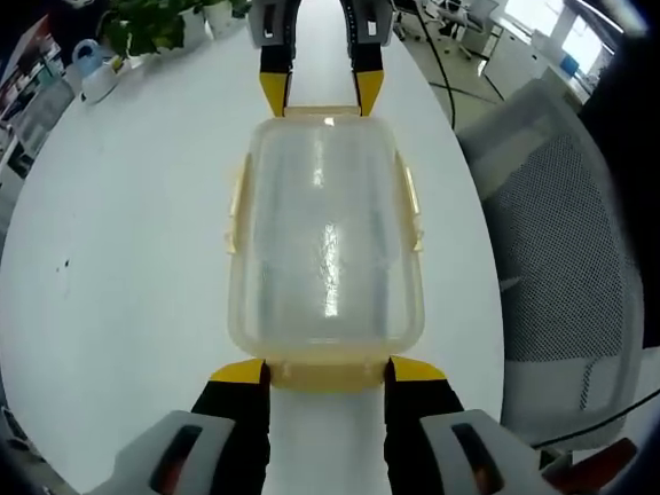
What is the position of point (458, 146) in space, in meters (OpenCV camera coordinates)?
(0.184, -0.145, 0.292)

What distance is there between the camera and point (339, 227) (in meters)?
0.179

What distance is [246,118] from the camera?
0.937 ft

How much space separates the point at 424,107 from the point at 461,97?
77.03 inches

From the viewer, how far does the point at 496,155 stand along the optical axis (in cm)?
26.0

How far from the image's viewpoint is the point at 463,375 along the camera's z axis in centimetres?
19.1

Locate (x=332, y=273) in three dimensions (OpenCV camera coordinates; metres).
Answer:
(0.002, 0.018, 0.171)

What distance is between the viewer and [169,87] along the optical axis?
0.325 meters

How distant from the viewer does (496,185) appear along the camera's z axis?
266 millimetres

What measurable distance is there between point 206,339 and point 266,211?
0.131 metres

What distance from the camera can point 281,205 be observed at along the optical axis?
0.589 ft

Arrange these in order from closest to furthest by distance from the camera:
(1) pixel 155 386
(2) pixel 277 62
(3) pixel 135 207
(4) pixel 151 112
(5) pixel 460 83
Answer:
(2) pixel 277 62
(1) pixel 155 386
(3) pixel 135 207
(4) pixel 151 112
(5) pixel 460 83

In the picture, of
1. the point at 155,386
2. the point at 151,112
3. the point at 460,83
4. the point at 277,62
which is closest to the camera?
the point at 277,62

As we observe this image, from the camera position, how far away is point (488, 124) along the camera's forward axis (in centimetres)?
25.3

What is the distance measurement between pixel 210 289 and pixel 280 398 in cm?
11.9

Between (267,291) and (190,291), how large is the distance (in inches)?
3.96

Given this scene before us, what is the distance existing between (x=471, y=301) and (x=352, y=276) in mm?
142

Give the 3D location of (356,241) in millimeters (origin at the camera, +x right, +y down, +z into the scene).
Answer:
(20, -5, 178)

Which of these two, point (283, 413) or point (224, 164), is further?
point (224, 164)

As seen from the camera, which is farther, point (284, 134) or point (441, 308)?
point (441, 308)

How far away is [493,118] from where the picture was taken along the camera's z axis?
0.799 ft

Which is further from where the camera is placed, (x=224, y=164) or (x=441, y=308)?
(x=224, y=164)

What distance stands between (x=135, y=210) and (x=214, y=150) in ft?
0.426
